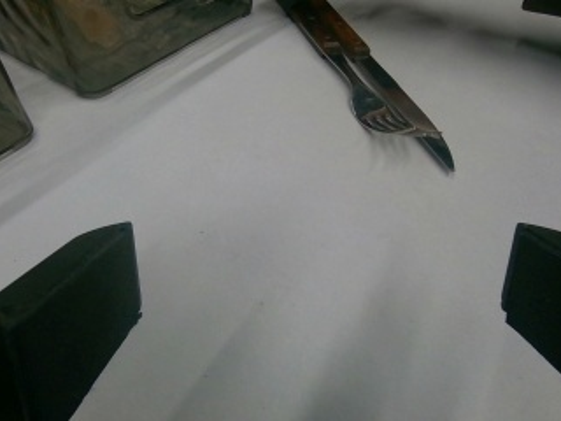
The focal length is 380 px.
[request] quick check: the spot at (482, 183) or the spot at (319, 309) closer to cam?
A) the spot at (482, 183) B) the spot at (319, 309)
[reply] B) the spot at (319, 309)
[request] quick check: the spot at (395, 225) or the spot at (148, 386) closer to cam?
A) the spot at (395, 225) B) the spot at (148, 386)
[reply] B) the spot at (148, 386)
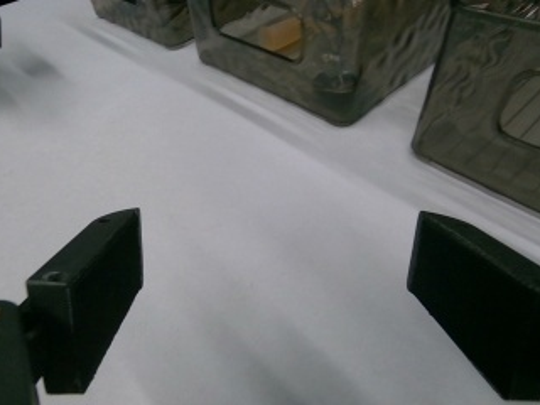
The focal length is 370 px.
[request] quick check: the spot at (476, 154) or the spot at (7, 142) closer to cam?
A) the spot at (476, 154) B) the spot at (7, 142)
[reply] A) the spot at (476, 154)
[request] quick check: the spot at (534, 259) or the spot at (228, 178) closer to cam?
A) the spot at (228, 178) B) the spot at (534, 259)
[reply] B) the spot at (534, 259)
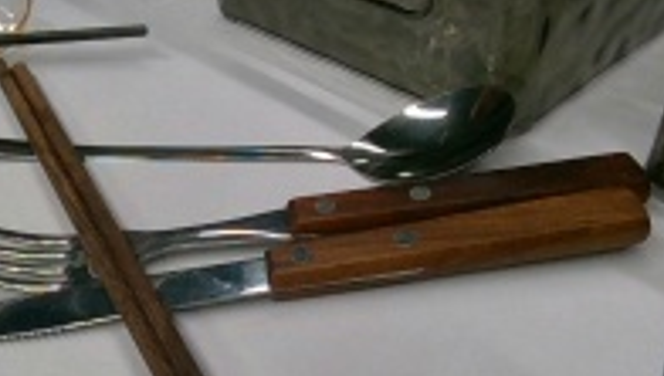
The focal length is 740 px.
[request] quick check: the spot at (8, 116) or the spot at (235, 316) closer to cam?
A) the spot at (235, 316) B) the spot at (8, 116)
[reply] A) the spot at (235, 316)
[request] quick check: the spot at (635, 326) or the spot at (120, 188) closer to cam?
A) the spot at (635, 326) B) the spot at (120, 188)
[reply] A) the spot at (635, 326)
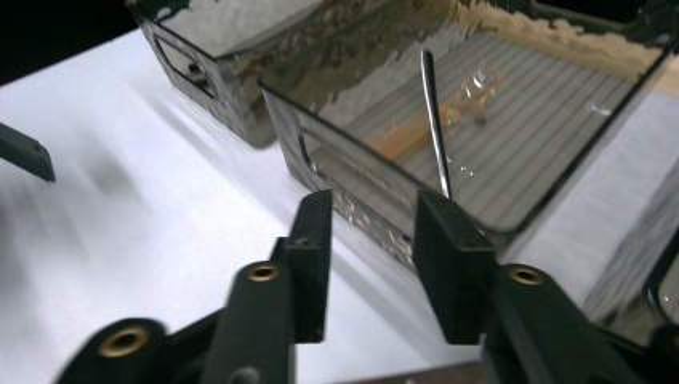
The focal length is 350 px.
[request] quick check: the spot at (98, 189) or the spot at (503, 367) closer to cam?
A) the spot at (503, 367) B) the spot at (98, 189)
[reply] A) the spot at (503, 367)
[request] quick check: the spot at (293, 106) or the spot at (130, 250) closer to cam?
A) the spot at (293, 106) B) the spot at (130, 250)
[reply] A) the spot at (293, 106)
